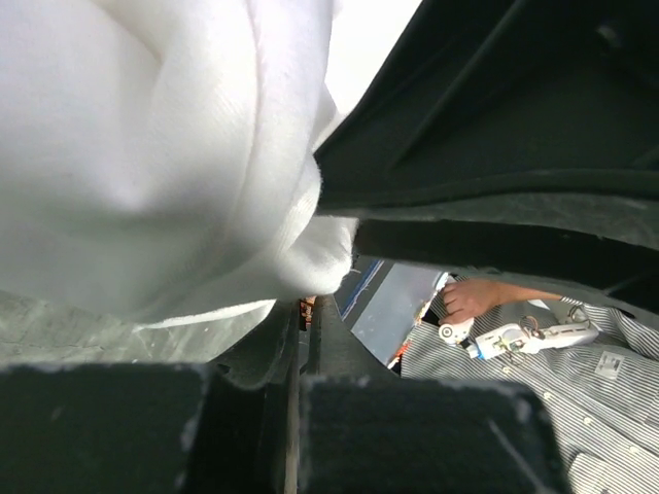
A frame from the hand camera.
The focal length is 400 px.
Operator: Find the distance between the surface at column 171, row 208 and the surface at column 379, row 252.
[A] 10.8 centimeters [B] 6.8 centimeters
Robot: B
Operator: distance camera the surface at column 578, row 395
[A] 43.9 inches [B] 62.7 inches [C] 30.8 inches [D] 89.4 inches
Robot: C
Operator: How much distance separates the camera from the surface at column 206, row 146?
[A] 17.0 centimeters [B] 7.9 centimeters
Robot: B
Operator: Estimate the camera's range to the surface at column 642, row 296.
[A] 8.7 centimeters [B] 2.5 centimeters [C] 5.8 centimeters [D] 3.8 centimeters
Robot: A
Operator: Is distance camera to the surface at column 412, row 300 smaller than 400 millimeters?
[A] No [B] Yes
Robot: A
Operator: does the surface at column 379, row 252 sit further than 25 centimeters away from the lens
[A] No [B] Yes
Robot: A
